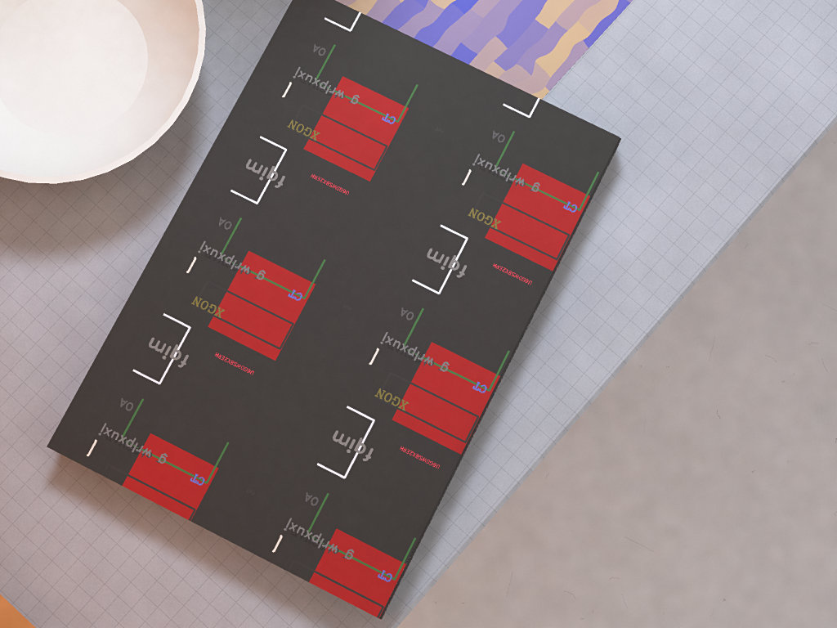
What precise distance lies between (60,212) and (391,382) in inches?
7.11

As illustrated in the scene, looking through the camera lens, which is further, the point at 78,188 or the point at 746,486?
the point at 746,486

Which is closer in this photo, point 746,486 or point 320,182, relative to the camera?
point 320,182

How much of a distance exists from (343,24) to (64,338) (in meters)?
0.20

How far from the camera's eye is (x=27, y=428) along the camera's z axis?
28.02 inches

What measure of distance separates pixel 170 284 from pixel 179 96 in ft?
0.29

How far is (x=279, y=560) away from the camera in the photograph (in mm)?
683

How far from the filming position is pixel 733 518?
1604mm

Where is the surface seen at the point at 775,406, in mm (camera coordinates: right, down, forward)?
(379, 99, 1626)

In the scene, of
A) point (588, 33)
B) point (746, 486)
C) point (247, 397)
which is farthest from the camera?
point (746, 486)

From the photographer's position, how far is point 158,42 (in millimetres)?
738

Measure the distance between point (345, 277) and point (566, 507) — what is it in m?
0.95

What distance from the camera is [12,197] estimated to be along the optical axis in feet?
2.40

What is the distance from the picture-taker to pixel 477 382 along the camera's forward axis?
0.70 metres

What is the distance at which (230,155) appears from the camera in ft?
2.35

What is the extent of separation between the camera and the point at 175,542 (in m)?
0.70

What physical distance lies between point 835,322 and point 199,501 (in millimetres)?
1103

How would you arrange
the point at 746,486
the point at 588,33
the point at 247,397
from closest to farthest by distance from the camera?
1. the point at 247,397
2. the point at 588,33
3. the point at 746,486

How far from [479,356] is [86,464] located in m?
0.18

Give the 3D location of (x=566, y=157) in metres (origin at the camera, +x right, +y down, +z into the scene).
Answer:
(0.070, -0.073, 0.717)

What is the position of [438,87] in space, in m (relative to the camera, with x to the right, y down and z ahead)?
(0.009, -0.107, 0.723)

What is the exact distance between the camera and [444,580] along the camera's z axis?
62.71 inches
